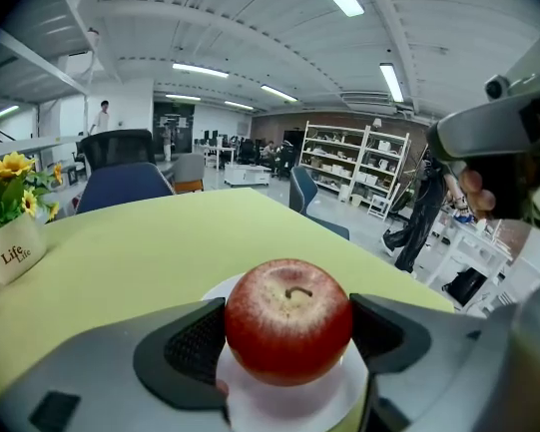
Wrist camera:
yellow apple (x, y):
not in view
